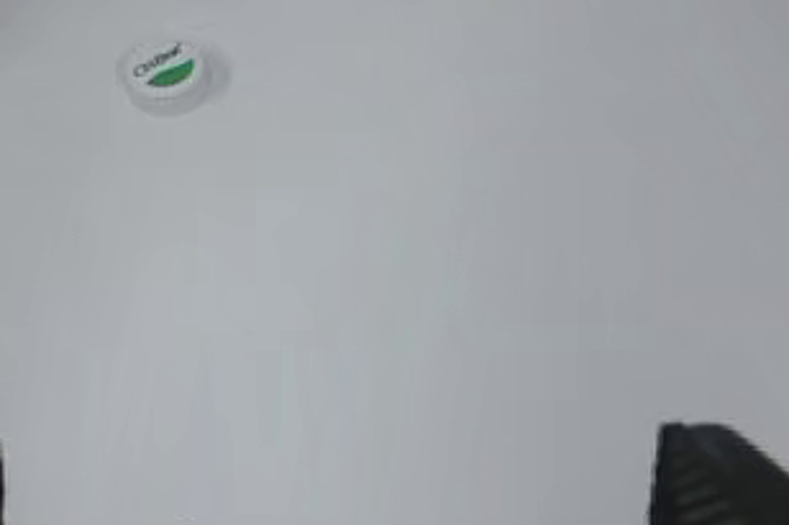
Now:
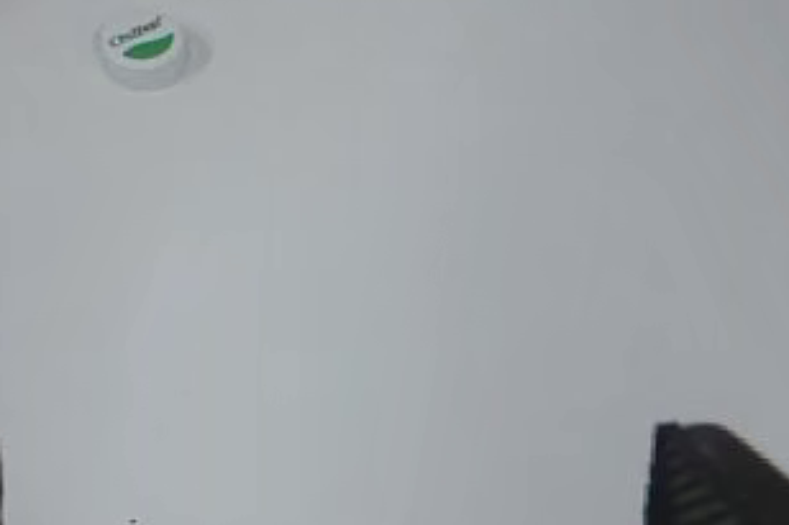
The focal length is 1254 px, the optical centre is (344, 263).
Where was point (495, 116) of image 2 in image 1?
[506, 116]
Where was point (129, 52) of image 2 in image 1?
[152, 80]
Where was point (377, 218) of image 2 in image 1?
[398, 227]
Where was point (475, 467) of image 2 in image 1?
[502, 463]
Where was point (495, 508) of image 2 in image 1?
[523, 502]
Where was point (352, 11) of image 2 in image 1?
[363, 21]
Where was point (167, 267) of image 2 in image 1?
[201, 288]
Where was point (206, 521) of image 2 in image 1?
out of view
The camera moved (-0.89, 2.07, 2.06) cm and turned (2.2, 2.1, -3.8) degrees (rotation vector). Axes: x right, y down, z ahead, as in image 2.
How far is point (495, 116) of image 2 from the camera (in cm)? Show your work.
In image 1: (506, 116)
Lens distortion: small
Without the rotation = (506, 116) rotated by (-2.2, -2.1, 3.8) degrees = (467, 175)
Shift in y = 175 - 116 = 59 px
Pixels from centre = 175 - 263 = -88 px
Depth = (focal length * move down - pixels from centre * move ahead) / shift = (1254 * 2.07 - (-88) * 2.06) / 59 = (2595.78 - (-181.28)) / 59 = 2777.06 / 59 = 47.1 cm
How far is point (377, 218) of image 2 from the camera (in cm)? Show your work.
In image 1: (398, 227)
Lens distortion: small
Without the rotation = (398, 227) rotated by (-2.2, -2.1, 3.8) degrees = (353, 277)
Shift in y = 277 - 218 = 59 px
Pixels from centre = 277 - 263 = 14 px
Depth = (focal length * move down - pixels from centre * move ahead) / shift = (1254 * 2.07 - 14 * 2.06) / 59 = (2595.78 - 28.84) / 59 = 2566.94 / 59 = 43.5 cm
